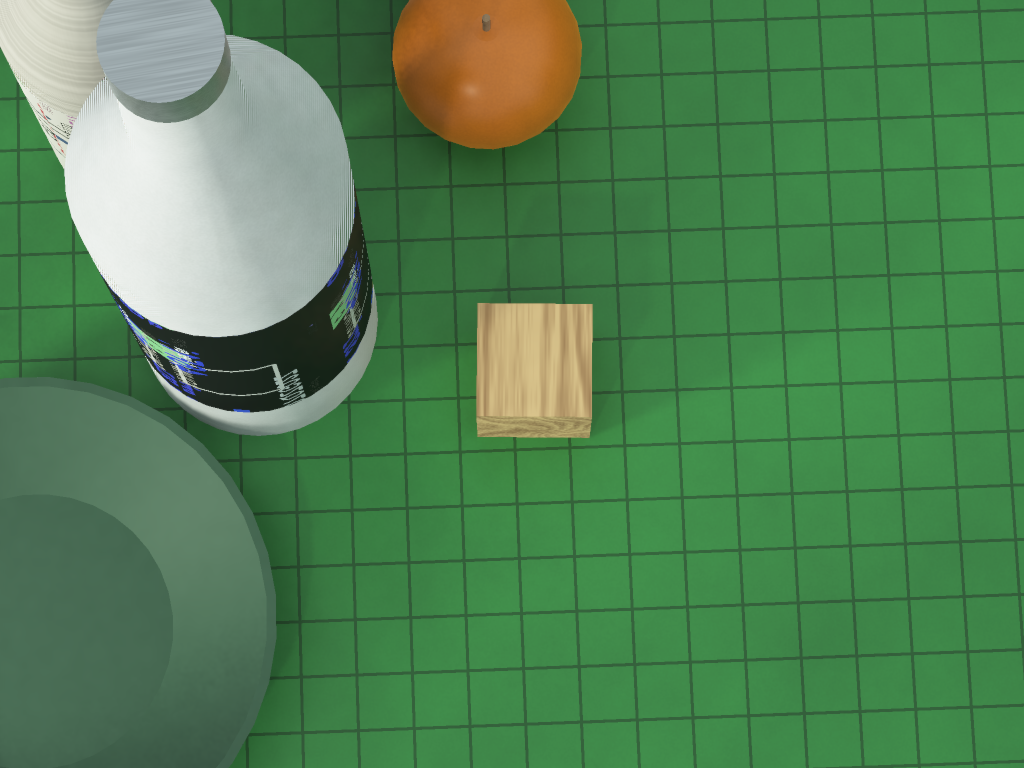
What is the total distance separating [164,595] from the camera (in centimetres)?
103.9

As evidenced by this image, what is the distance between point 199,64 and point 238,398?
24.1 centimetres

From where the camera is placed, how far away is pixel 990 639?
103.9 cm

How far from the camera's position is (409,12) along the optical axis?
103.6 cm

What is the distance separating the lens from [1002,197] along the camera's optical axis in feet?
3.50

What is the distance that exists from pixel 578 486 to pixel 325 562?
84 mm

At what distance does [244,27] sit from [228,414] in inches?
5.51

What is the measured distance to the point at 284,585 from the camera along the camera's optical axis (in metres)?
1.04

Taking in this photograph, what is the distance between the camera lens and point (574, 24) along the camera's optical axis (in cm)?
104.1

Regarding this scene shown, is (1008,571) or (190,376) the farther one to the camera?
(1008,571)

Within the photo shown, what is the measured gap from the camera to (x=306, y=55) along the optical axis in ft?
3.54

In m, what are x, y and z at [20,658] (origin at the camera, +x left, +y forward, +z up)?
(0.155, 1.035, -0.086)

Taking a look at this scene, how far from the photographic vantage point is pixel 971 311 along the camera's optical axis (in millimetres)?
1060

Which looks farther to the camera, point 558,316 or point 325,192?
point 558,316

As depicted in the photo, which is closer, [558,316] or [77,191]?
[77,191]

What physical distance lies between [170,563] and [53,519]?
4.0 centimetres

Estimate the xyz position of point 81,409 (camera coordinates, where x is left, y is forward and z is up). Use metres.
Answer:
(0.135, 1.034, -0.008)
